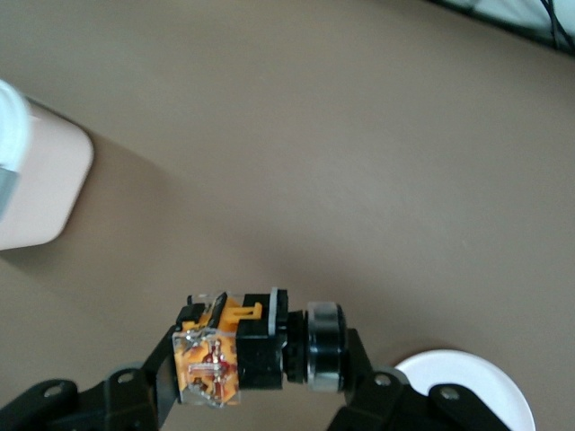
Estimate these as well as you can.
**Question:** the depth at the orange switch at pixel [255, 349] (millimetres)? Reply in plain English.
**Answer:** Measured from the camera, the orange switch at pixel [255, 349] is 124 mm away.

**Question:** Report the depth difference of point [189, 128] with respect to point [286, 365]. I need it in millimetres. Reply in plain English.
**Answer:** The depth offset of point [189, 128] relative to point [286, 365] is 384 mm.

**Question:** Estimate depth: point [307, 162]. I need it in millimetres. Reply in plain English.
**Answer:** Point [307, 162] is at a depth of 480 mm.

**Question:** Point [458, 268] and point [150, 134]: how much farther off is the second one (millimetres)? Reply in plain English.
**Answer:** The front-to-back separation from point [458, 268] back to point [150, 134] is 87 mm.

**Question:** How big is the depth gap between point [154, 206] and point [393, 314] (millimetres)? Reply in plain English.
**Answer:** Compared with point [393, 314], point [154, 206] is farther from the lens by 68 mm.

